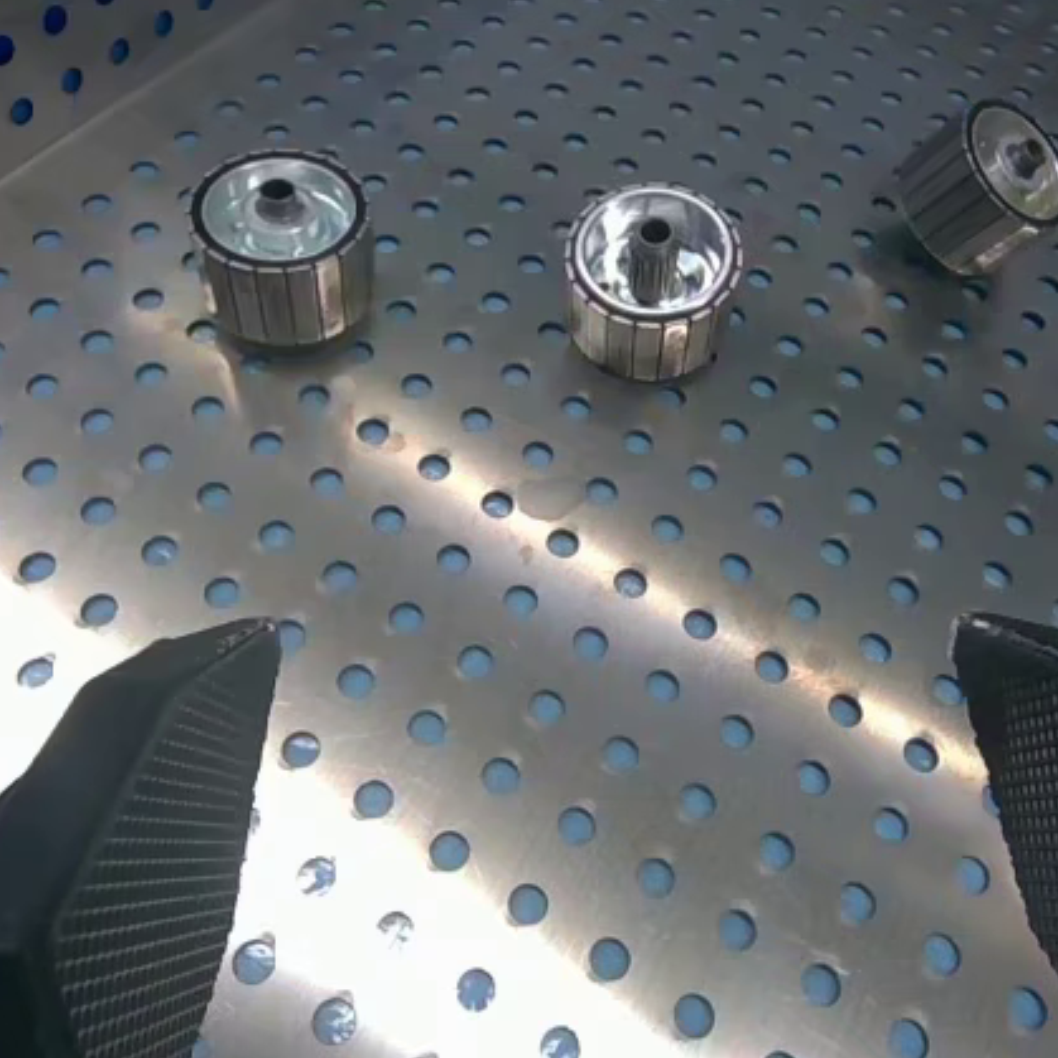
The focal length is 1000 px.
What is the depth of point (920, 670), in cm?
21.2
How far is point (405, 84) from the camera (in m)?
0.29
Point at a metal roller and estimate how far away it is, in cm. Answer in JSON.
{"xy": [279, 218], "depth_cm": 22.0}
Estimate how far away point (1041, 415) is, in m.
0.26
